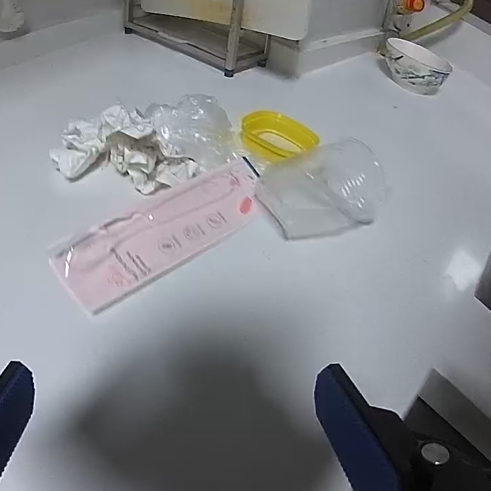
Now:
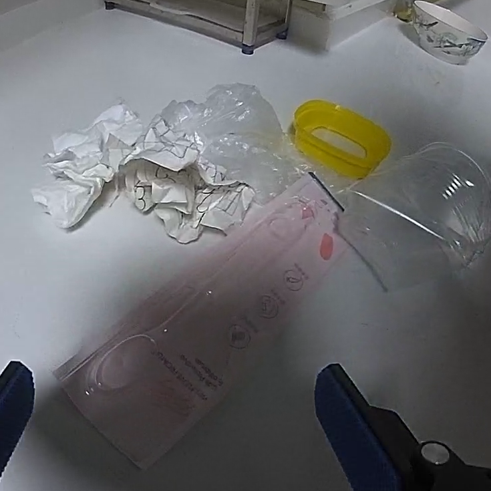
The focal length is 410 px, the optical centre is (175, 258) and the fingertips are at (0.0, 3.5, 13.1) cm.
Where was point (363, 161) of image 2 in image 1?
[294, 155]
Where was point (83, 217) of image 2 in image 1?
[81, 173]
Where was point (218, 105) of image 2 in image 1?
[183, 107]
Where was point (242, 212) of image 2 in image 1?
[187, 177]
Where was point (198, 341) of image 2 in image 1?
[138, 246]
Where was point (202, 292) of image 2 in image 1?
[145, 218]
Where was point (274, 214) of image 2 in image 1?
[209, 179]
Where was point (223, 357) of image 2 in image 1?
[154, 257]
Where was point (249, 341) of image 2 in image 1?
[174, 251]
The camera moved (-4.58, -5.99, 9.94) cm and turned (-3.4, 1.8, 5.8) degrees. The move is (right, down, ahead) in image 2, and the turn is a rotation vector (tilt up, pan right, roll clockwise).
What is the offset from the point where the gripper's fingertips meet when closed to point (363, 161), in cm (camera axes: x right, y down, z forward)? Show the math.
Match in image 1: (294, 155)
Lens distortion: too large to triangulate
Depth by eye: about 25.1 cm
Right of the camera: about 12.7 cm
Down from the camera: about -6.5 cm
Offset = (right, down, depth) - fingertips = (12.7, -6.5, 25.1) - (0.0, 3.5, 13.1) = (12.7, -10.0, 12.0) cm
Between the fingers? no
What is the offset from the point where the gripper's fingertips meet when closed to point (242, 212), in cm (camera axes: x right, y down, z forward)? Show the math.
Match in image 1: (187, 177)
Lens distortion: small
Without the rotation = (187, 177) rotated by (3.4, -1.8, -5.8) degrees = (165, 151)
Disparity in x = 165 - 242 = -77 px
Pixels from centre = 165 - 175 = -10 px
Depth = (focal length * move right - pixels from centre * move ahead) / disparity = (410 * (-4.58) - (-10) * 9.94) / (-77) = (-1877.8 - (-99.4)) / (-77) = -1778.4 / (-77) = 23.1 cm
Right of the camera = (x - centre x) * depth / focal length = (242 - 175) * 23.1 / 410 = 3.8 cm
Down from the camera = (y - centre y) * depth / focal length = (212 - 258) * 23.1 / 410 = -2.6 cm
Offset = (right, down, depth) - fingertips = (3.8, -2.6, 23.1) - (0.0, 3.5, 13.1) = (3.8, -6.1, 10.0) cm
Between the fingers? no
